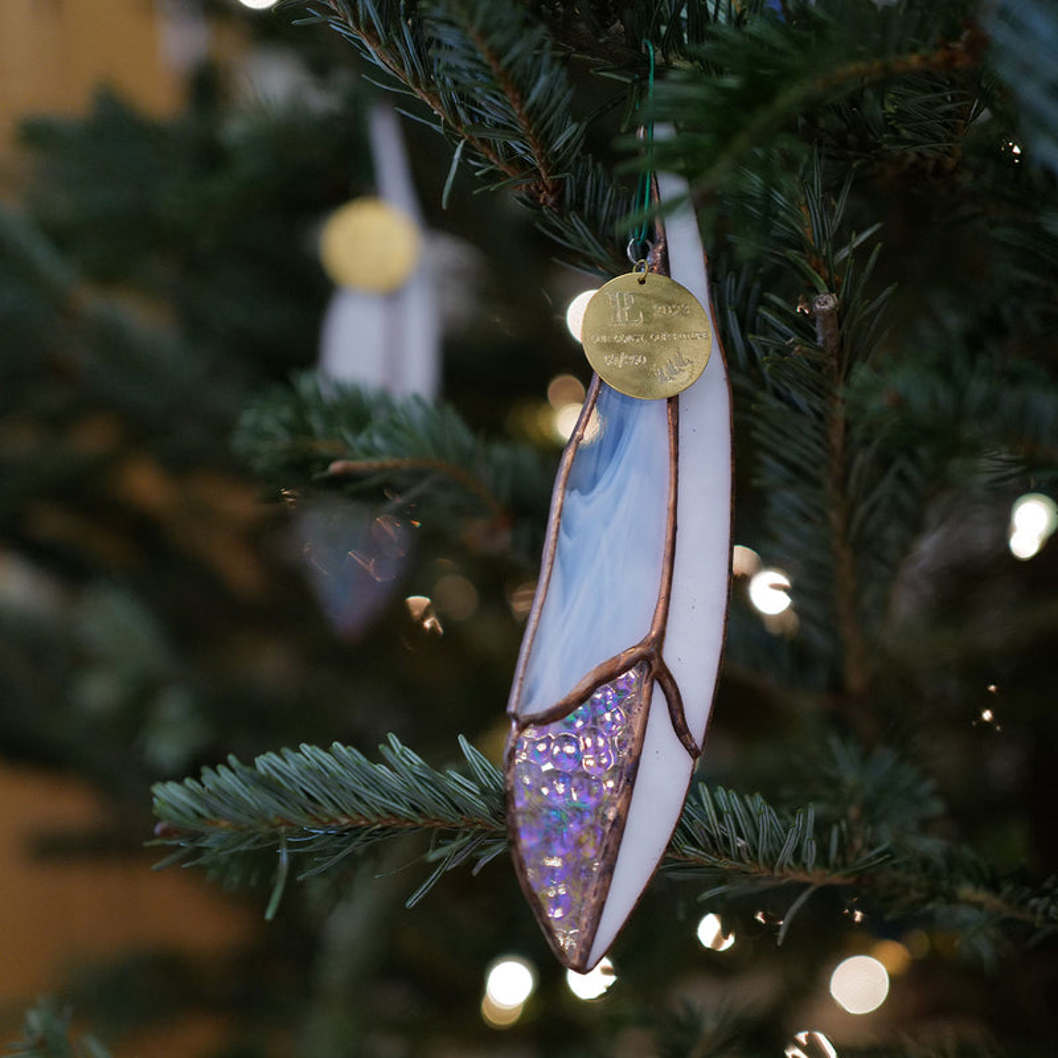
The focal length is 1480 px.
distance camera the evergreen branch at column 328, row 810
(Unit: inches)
11.2
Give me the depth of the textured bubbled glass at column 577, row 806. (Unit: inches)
11.0
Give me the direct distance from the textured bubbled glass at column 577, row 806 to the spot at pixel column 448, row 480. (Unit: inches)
4.2
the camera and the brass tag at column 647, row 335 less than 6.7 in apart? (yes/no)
No.
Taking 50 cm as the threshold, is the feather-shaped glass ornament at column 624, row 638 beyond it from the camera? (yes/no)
No.
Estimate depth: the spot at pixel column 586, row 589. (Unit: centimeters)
28.7
